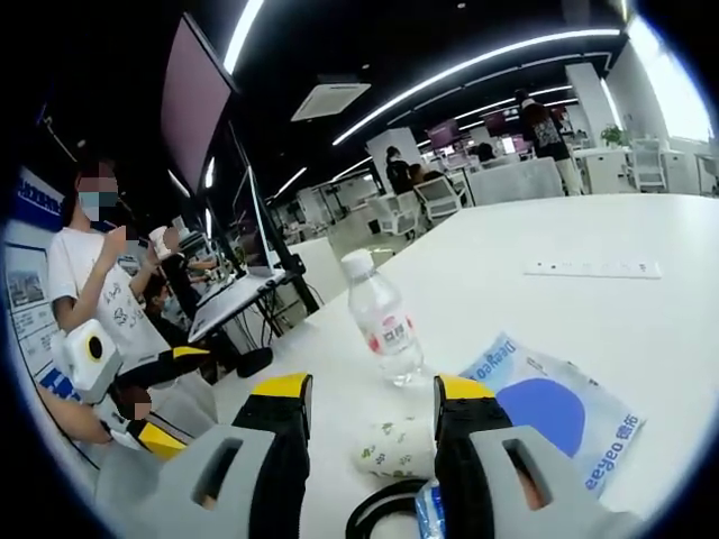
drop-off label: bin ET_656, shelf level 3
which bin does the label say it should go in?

ET_656

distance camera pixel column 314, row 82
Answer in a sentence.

The depth is 2.10 metres.

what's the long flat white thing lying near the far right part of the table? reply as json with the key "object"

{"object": "power strip"}

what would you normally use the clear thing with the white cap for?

holding a drink

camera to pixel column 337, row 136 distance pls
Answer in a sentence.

I'd estimate 4.48 metres.

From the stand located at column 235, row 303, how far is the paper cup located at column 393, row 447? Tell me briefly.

approx 0.44 metres

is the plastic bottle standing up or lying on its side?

standing upright

